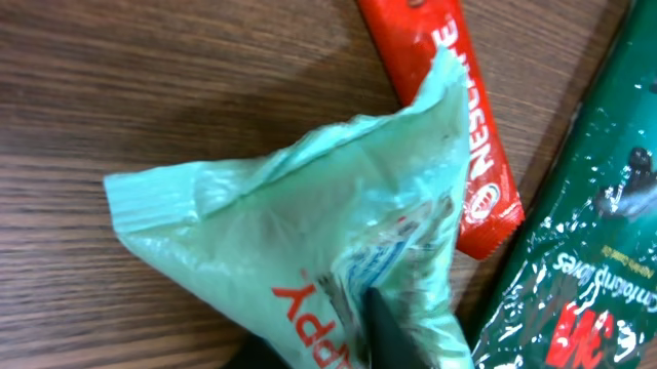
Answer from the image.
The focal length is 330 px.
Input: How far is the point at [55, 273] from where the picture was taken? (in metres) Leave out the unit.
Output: 0.074
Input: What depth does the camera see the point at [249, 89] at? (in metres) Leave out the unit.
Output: 0.082
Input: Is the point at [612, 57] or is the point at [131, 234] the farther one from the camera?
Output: point at [612, 57]
